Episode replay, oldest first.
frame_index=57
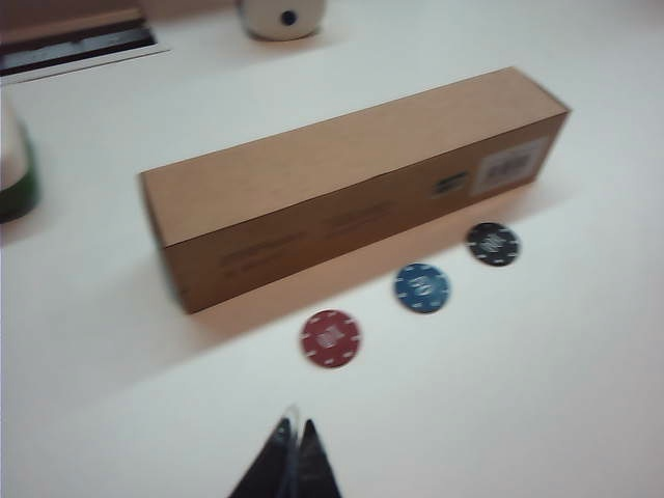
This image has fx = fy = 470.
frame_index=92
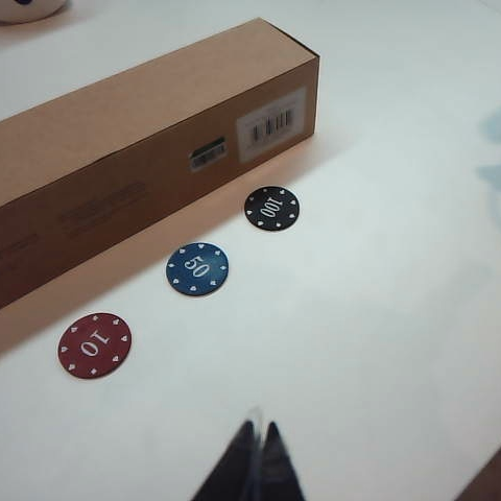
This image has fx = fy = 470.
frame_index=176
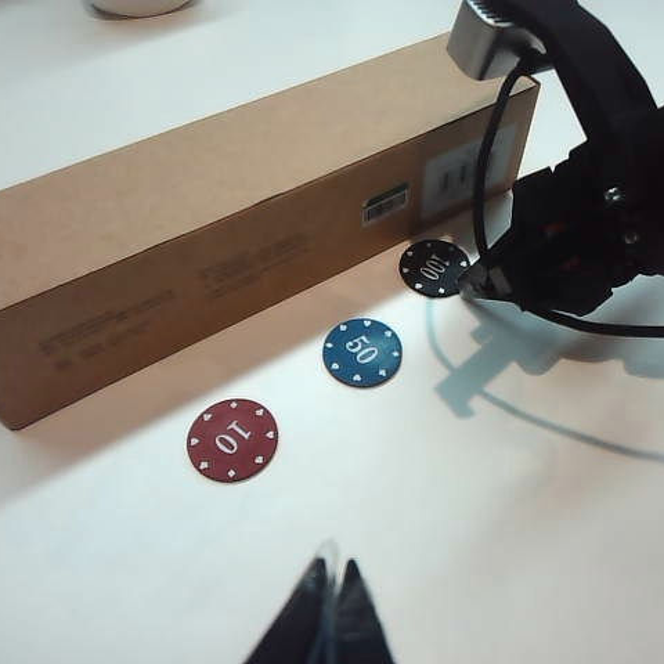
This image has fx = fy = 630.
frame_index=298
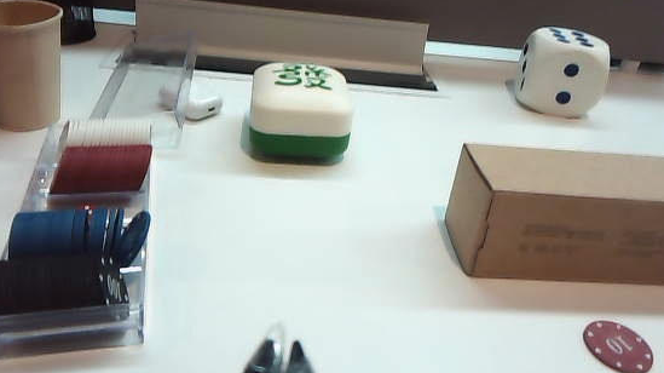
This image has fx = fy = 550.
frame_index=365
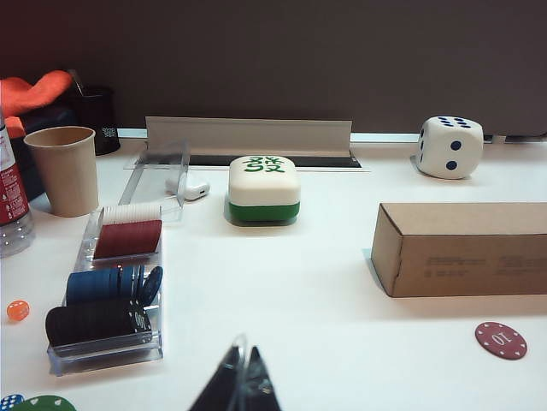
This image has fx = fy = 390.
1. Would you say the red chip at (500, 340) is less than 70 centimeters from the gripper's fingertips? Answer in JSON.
{"value": true}
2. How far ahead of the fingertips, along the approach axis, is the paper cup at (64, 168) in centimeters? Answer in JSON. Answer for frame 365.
{"value_cm": 34.0}
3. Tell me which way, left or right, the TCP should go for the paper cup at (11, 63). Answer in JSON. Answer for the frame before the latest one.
{"value": "left"}
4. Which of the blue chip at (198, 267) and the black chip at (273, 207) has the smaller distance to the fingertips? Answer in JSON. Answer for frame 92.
{"value": "blue chip"}
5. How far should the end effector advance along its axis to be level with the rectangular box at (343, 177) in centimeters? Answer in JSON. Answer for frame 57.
{"value_cm": 21.2}
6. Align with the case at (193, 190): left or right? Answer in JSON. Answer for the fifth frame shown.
{"value": "left"}
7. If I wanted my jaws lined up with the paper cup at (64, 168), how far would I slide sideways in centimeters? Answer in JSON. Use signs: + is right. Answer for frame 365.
{"right_cm": -23.9}
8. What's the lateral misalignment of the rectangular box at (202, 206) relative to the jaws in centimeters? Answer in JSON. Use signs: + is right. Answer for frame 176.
{"right_cm": -7.2}
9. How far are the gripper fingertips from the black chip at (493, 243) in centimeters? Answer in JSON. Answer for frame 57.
{"value_cm": 28.5}
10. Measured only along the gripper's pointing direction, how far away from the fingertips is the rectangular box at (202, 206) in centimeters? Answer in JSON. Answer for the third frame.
{"value_cm": 18.9}
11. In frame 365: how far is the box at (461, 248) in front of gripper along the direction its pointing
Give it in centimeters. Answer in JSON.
{"value_cm": 22.1}
